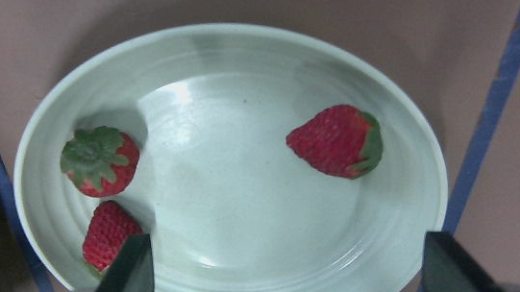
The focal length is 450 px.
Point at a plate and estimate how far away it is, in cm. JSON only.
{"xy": [276, 252], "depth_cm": 24.7}
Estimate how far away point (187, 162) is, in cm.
21.2
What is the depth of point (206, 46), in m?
0.17
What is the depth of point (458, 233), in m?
0.25
